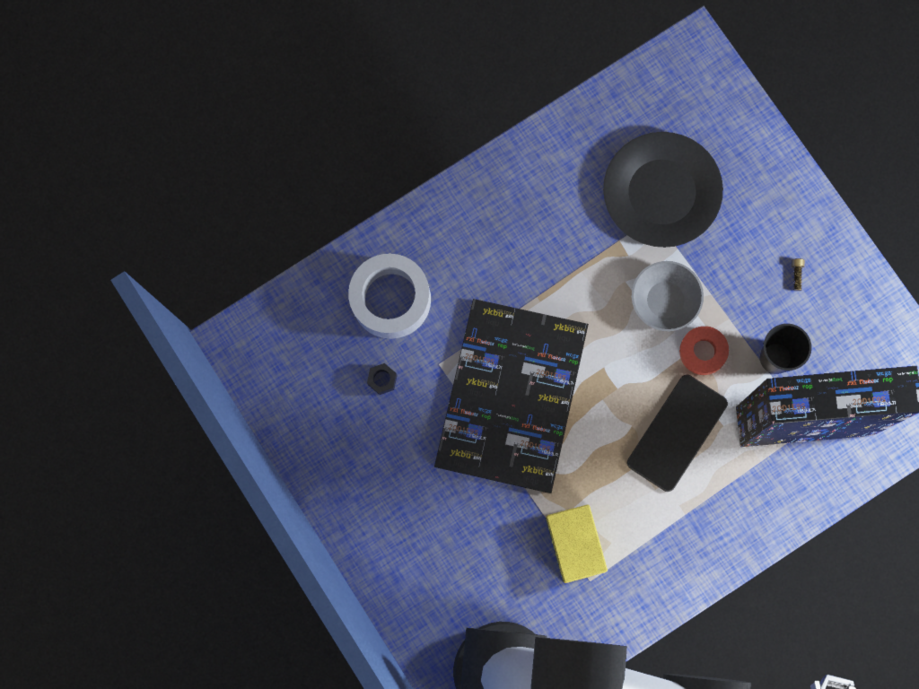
The depth at the bolt seen at (x=798, y=273) is two hundred twenty-eight centimetres.
In this image, the depth of the point at (x=315, y=152) is roughly three hundred eight centimetres.
The camera sees the nut seen at (x=379, y=370) at a depth of two hundred twenty-seven centimetres.
